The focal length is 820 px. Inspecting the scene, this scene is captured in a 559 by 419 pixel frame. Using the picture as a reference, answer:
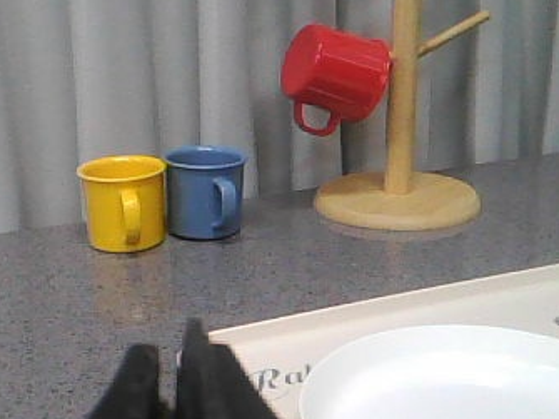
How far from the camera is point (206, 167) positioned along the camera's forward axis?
27.00 inches

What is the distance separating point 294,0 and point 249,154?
15.6 centimetres

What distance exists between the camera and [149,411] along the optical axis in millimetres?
98

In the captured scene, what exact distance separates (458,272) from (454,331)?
14.8cm

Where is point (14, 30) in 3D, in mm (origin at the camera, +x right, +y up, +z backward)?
(-237, 160, -715)

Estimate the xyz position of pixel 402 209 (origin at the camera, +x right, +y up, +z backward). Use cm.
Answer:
(11.0, 0.0, -75.6)

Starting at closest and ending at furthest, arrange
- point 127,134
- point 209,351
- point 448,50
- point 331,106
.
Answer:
point 209,351, point 331,106, point 127,134, point 448,50

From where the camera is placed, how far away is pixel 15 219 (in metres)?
0.75

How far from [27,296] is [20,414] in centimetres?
17.3

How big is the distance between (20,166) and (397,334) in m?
0.42

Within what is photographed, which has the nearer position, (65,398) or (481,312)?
(65,398)

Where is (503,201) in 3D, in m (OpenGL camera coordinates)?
(0.211, 0.008, -0.814)

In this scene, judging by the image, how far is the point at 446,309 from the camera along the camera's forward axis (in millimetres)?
575

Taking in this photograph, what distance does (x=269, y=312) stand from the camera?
57.8 cm

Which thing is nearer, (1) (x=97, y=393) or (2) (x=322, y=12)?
(1) (x=97, y=393)

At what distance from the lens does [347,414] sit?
1.453ft

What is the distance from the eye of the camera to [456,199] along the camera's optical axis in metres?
0.79

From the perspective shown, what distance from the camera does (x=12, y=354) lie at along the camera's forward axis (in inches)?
20.39

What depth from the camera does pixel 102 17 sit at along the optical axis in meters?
0.72

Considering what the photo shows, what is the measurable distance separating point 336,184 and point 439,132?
14.9 centimetres

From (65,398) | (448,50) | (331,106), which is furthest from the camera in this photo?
(448,50)

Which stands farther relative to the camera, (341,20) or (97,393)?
(341,20)

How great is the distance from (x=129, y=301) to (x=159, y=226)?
0.12 m
